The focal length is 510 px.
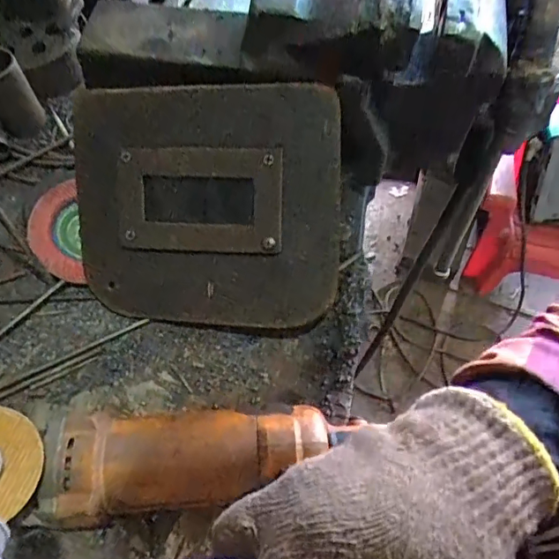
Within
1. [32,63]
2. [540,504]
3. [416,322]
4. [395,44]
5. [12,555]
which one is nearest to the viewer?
[540,504]

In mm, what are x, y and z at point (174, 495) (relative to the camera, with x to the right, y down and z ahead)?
(-69, 142, 333)

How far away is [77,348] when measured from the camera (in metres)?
0.43

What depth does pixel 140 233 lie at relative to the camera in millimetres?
419

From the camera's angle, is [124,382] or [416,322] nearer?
[124,382]

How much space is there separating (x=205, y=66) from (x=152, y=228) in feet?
0.44

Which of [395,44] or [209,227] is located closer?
[395,44]

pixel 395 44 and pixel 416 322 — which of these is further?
pixel 416 322

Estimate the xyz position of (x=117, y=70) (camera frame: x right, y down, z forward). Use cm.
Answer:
(-13.0, -16.8, 40.8)

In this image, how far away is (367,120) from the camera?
0.39 meters

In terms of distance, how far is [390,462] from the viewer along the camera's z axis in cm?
20.7

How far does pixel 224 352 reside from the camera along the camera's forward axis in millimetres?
431

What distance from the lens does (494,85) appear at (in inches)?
14.21

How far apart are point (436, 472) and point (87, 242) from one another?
34.2 centimetres

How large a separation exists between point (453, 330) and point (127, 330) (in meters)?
1.10

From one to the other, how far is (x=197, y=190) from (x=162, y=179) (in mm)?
30

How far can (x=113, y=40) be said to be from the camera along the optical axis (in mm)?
405

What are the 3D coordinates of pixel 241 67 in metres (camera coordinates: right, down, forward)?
(-0.029, -0.159, 0.380)

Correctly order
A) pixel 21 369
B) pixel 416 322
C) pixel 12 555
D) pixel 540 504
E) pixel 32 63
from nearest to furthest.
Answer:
pixel 540 504, pixel 12 555, pixel 21 369, pixel 32 63, pixel 416 322

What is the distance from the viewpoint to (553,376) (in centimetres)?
23.0

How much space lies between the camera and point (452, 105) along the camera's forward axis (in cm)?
38.7

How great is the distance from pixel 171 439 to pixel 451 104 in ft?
1.04

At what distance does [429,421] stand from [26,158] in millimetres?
471
